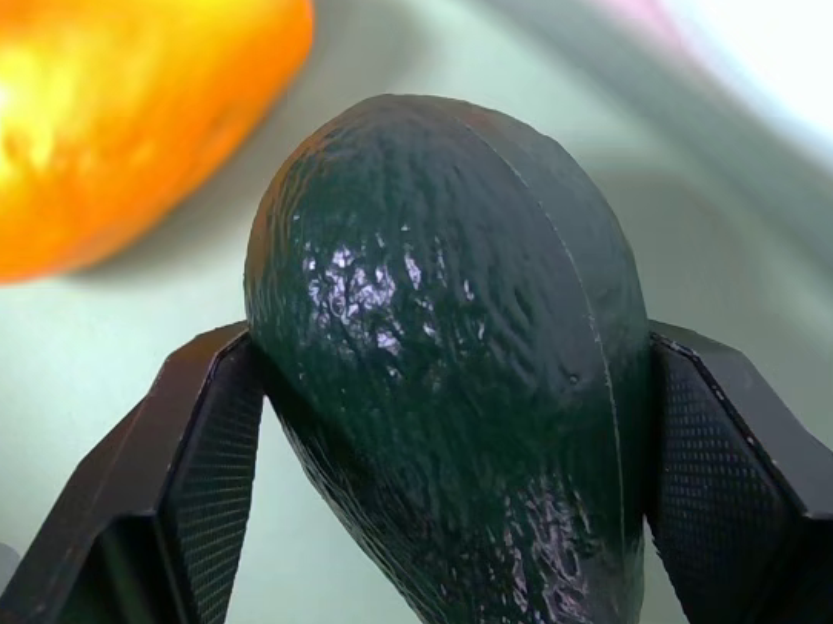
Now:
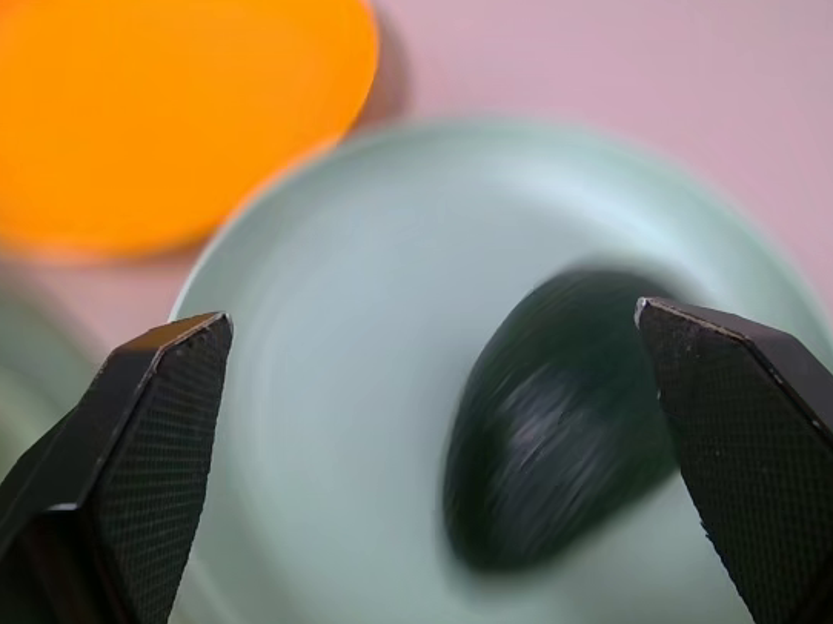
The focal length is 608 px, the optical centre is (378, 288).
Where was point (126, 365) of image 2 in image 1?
on the gripper
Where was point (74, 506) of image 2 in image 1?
on the gripper
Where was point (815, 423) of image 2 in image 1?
on the gripper
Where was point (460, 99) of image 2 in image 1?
out of view
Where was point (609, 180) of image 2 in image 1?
out of view
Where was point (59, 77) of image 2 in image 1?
out of view
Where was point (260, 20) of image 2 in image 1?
out of view
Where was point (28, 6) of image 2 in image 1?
out of view
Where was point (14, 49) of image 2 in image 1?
out of view
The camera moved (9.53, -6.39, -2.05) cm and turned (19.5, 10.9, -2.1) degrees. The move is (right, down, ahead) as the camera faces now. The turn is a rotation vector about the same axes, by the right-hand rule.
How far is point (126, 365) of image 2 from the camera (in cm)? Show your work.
Same point in image 1: it moves with the camera, so can't triangulate
Depth ~ 7.4 cm
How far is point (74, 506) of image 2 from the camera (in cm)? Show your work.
Same point in image 1: it moves with the camera, so can't triangulate
Depth ~ 5.6 cm
